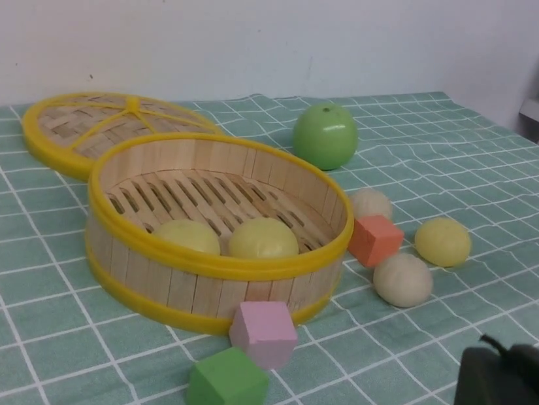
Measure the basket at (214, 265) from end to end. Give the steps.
Actual size ~ 19.1 cm
Edges: (90, 209), (342, 260)
Size in pixels = sqrt((342 - 90)**2 + (260 - 209)**2) = 257 px
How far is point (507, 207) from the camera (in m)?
0.740
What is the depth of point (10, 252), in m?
0.445
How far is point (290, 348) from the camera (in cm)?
39.3
